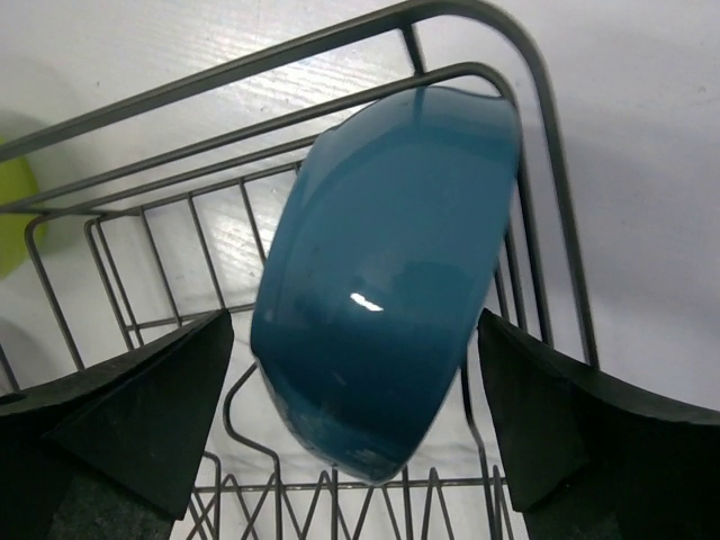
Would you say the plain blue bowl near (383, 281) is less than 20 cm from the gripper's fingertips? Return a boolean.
true
